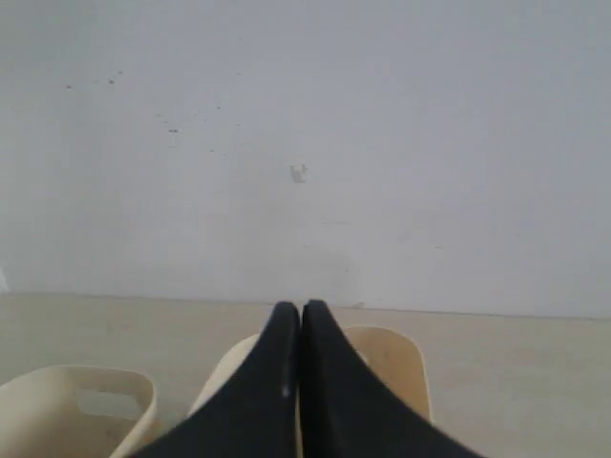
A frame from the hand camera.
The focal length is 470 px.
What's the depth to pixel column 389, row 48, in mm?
Around 633mm
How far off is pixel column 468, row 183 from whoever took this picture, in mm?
Around 658mm
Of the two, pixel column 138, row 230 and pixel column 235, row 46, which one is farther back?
Pixel column 138, row 230
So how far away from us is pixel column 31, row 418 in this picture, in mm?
Around 457mm
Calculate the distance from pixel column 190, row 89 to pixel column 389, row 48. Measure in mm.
Around 320mm
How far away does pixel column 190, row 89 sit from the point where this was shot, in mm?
Around 754mm
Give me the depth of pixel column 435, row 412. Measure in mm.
Around 532mm
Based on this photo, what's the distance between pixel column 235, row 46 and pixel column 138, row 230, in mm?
Around 399mm
